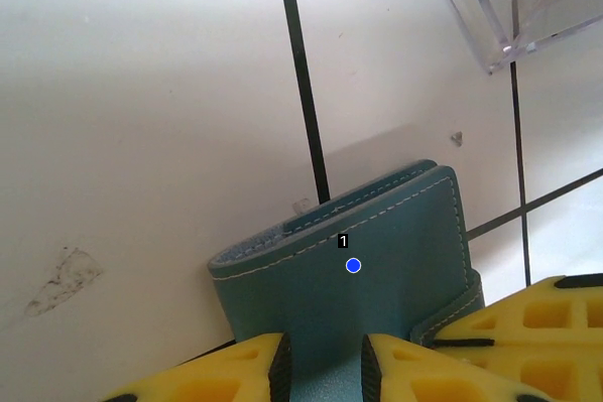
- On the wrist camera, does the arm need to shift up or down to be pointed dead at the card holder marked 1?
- Up.
